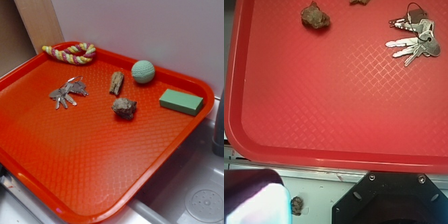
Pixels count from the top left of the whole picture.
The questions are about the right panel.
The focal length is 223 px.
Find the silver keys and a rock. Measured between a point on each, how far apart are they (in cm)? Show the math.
Silver keys: pixel (416, 40), depth ≈ 28.1 cm
Rock: pixel (315, 17), depth ≈ 27.1 cm
Difference across the image ≈ 12.9 cm
Depth difference = 28.1 - 27.1 = 1.0 cm
Distance = √(difference across the image² + depth difference²) = √(12.9² + 1.0²) = 12.9 cm
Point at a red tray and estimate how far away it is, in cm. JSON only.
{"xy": [360, 119], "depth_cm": 27.8}
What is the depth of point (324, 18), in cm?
27.9
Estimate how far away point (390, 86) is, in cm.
28.1
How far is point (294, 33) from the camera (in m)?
0.295
